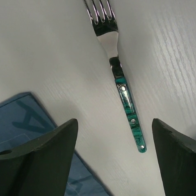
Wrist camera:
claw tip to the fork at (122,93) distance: 43 millimetres.
